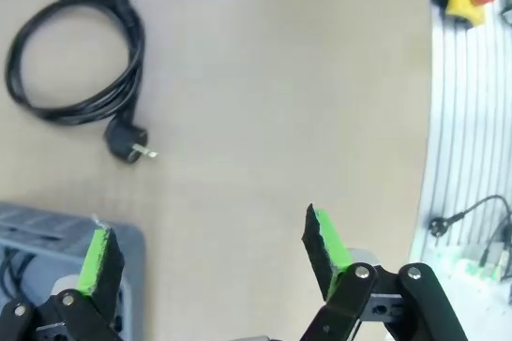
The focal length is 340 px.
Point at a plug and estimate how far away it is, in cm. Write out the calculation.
Position in the image: (127, 140)
Opposite edges: (106, 131), (156, 157)
Size in the image = √((156 − 106)² + (157 − 131)²) = 56 px
True size ≈ 5.6 cm
Depth = focal length × true size / size in the image = 340 × 5.6 / 56 = 34.0 cm
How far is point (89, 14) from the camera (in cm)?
33.1
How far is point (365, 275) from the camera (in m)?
0.094
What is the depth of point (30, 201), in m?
0.339
